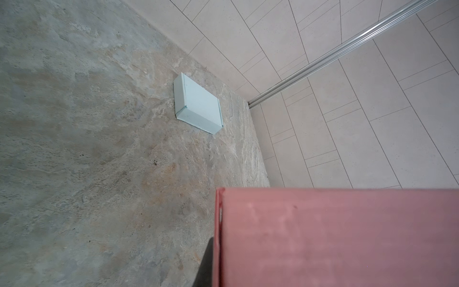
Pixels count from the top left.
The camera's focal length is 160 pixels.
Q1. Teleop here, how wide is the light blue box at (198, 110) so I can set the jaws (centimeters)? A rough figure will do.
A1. 17 cm

